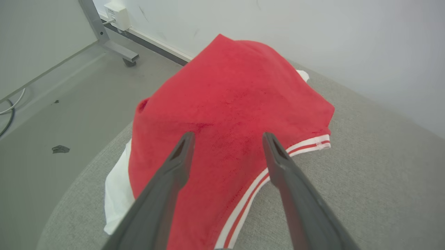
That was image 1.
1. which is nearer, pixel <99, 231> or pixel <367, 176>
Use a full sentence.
Comparing pixel <99, 231> and pixel <367, 176>, the smaller distance from the camera belongs to pixel <99, 231>.
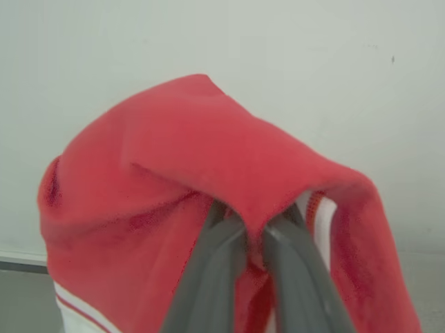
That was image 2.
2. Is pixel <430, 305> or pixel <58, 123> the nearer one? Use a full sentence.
In the comparison between pixel <430, 305> and pixel <58, 123>, the closer to the camera is pixel <430, 305>.
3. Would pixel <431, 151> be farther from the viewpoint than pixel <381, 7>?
Yes
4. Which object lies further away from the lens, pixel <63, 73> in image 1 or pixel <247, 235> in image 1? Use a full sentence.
Of pixel <63, 73> in image 1 and pixel <247, 235> in image 1, the one with the larger depth is pixel <63, 73> in image 1.
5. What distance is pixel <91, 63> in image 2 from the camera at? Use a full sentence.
The distance between the lens and pixel <91, 63> in image 2 is 49.7 cm.
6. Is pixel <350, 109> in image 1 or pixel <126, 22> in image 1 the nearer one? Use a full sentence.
Of pixel <350, 109> in image 1 and pixel <126, 22> in image 1, the shallower in depth is pixel <350, 109> in image 1.
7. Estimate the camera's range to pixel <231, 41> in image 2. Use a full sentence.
The distance between the lens and pixel <231, 41> in image 2 is 46.4 cm.
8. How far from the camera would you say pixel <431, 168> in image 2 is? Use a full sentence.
The distance between the lens and pixel <431, 168> in image 2 is 55.0 cm.
